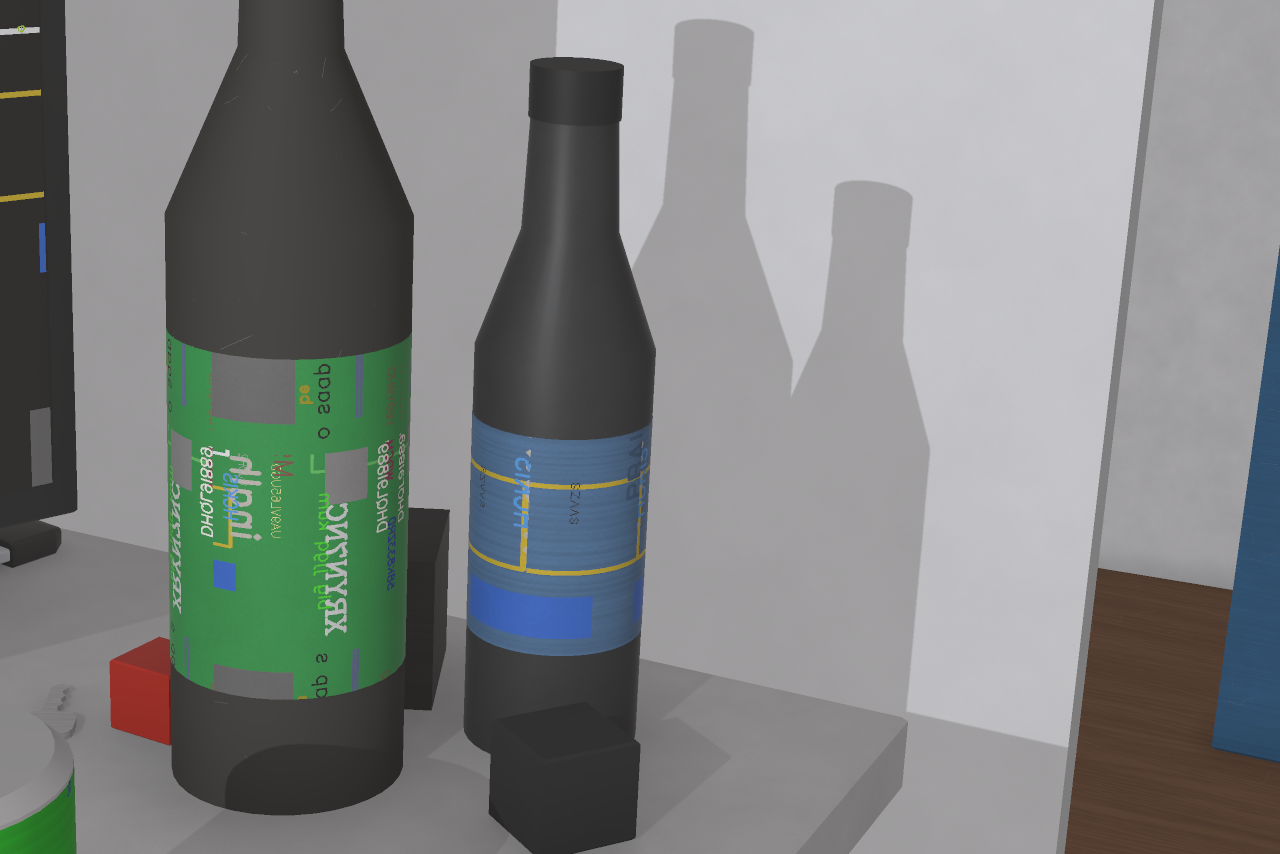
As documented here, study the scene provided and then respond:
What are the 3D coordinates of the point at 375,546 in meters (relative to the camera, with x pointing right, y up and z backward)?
(-0.082, -0.037, -0.710)

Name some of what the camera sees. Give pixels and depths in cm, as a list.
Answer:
- block (564, 779): 69.5 cm

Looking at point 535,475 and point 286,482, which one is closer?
point 286,482

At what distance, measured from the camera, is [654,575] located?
3.681 feet

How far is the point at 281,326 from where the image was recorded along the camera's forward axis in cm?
67.3

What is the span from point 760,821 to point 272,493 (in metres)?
0.190

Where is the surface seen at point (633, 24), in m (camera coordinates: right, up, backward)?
(-0.003, 0.186, -1.052)

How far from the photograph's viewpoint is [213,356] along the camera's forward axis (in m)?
0.680

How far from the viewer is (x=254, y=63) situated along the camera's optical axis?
0.673 meters

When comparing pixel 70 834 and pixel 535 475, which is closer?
pixel 70 834

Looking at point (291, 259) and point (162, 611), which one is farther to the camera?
point (162, 611)

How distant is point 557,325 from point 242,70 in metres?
0.127

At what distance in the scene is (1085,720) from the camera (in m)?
2.505

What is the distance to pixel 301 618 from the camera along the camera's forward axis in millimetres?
702

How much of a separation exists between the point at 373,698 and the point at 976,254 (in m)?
0.405

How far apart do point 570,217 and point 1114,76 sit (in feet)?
1.118

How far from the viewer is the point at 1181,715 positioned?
2531 millimetres

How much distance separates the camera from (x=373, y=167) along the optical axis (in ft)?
2.243
